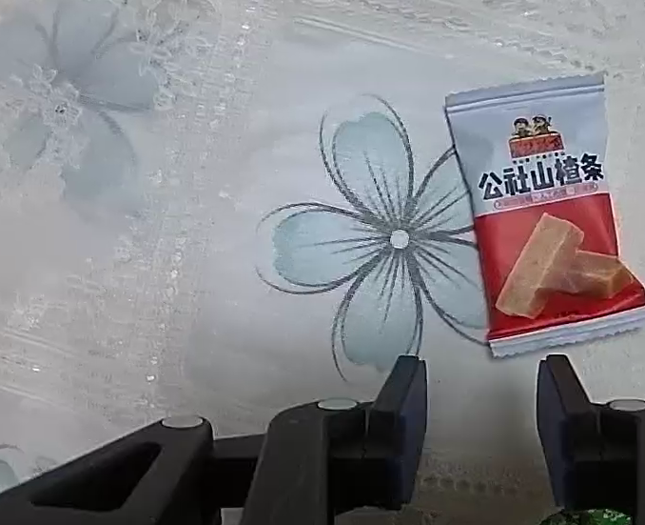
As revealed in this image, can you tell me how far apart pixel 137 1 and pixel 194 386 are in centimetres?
12.2

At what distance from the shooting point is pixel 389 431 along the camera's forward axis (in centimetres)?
11.2

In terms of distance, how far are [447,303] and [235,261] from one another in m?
0.064

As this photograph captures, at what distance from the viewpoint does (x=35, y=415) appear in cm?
21.2

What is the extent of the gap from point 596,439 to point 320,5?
16.0 centimetres

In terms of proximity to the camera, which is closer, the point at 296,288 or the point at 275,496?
the point at 275,496

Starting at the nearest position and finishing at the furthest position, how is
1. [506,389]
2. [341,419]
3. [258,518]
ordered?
[258,518]
[341,419]
[506,389]

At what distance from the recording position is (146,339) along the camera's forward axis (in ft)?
0.691

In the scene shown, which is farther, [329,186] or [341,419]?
[329,186]

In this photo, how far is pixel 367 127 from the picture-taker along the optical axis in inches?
8.26

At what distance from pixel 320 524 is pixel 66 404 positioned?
15.9cm

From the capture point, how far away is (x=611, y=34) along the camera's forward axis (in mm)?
206

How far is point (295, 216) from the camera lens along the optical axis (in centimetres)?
21.0

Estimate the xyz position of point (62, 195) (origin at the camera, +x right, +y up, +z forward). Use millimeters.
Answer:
(-84, 19, 215)

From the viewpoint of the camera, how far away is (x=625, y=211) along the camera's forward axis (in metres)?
0.204

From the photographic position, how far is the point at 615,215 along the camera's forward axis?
0.668 feet

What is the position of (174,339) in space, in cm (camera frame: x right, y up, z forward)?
(-4.5, -2.3, 21.0)

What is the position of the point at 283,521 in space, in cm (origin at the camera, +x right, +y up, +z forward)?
(-0.5, -2.9, 7.7)

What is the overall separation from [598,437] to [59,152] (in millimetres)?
181

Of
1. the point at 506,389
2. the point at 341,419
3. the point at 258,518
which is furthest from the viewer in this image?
the point at 506,389

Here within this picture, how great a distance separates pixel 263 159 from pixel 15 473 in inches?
5.15

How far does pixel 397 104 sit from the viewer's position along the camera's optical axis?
0.210m

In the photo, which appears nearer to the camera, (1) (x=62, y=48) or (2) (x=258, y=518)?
(2) (x=258, y=518)
